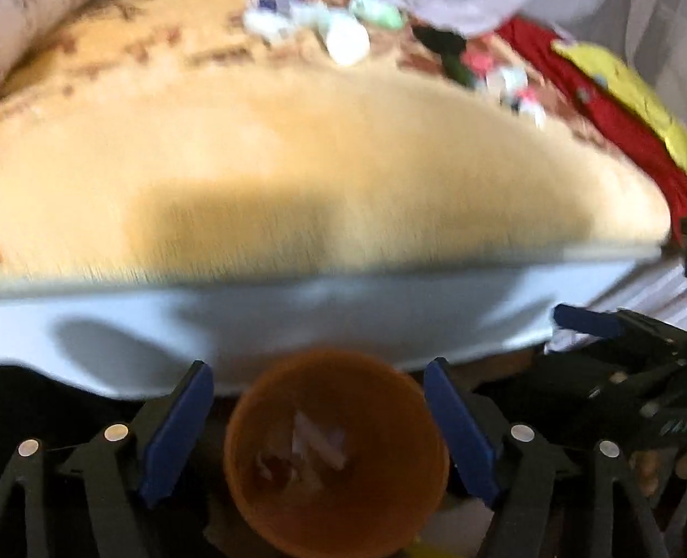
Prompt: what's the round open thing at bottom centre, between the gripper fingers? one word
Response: bucket

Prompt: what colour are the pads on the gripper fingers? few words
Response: dark blue

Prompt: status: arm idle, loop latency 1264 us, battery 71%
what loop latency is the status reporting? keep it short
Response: 1264 us

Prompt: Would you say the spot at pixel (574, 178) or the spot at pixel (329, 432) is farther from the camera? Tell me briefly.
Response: The spot at pixel (329, 432) is deeper.

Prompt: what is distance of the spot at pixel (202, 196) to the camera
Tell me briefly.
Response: Depth: 15.0 centimetres.

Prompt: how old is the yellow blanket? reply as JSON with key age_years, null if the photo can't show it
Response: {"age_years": null}

